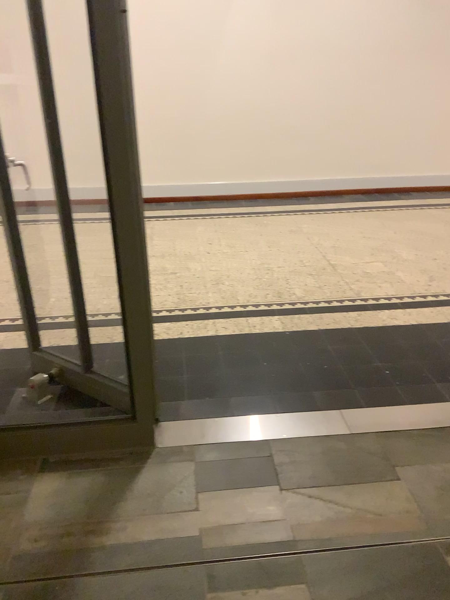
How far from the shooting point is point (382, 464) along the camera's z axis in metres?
1.93

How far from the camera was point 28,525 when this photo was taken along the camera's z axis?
1.68 meters

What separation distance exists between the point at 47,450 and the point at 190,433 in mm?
574

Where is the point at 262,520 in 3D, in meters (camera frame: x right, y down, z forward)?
(0.13, 0.77, 1.69)

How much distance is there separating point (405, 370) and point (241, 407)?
887mm

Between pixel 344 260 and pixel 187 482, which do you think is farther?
pixel 344 260

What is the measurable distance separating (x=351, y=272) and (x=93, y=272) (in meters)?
1.99

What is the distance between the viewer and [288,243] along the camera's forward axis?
4.34 m

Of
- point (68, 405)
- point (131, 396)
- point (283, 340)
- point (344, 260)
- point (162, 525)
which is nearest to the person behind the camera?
point (162, 525)

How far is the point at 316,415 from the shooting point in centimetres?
221

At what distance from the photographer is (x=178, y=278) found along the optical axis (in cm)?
362

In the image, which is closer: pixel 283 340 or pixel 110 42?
pixel 110 42

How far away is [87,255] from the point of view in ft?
8.39

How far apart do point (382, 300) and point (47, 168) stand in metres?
2.38

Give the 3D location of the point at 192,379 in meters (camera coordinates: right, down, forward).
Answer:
(-0.16, 0.43, 2.46)

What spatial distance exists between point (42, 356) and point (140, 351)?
2.36 feet

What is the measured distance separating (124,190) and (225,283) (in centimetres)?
198

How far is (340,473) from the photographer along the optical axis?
74.2 inches

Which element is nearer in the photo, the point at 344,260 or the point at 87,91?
the point at 87,91

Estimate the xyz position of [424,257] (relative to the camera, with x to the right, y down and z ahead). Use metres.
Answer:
(1.60, -0.29, 3.99)

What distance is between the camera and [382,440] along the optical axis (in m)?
2.06

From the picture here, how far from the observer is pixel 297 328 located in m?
2.96

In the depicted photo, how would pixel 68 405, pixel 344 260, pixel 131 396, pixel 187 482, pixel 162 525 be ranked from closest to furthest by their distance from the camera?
pixel 162 525
pixel 187 482
pixel 131 396
pixel 68 405
pixel 344 260
